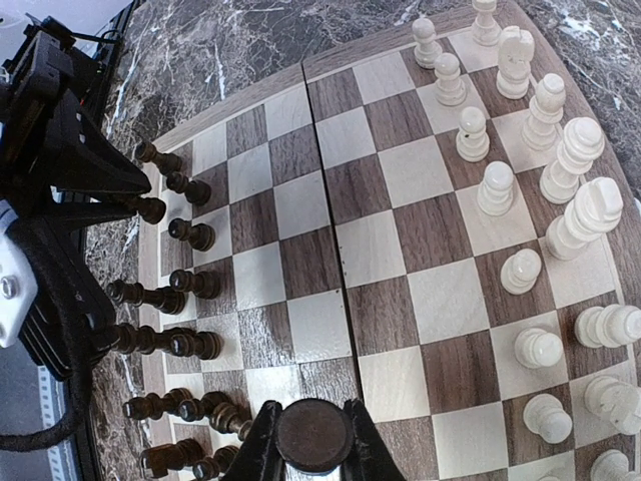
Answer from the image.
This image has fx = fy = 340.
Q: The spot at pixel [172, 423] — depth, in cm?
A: 17.6 centimeters
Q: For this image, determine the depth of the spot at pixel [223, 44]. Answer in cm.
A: 28.2 centimeters
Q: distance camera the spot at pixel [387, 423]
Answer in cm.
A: 13.0 centimeters
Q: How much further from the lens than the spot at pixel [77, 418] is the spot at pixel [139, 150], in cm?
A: 11.3 centimeters
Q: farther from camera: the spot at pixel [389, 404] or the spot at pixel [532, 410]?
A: the spot at pixel [389, 404]
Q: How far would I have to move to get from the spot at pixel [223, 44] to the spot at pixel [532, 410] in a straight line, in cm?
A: 35.2 centimeters
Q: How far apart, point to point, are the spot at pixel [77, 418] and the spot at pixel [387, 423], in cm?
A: 11.9 centimeters
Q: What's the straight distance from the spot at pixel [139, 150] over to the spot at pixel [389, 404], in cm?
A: 20.3 centimeters
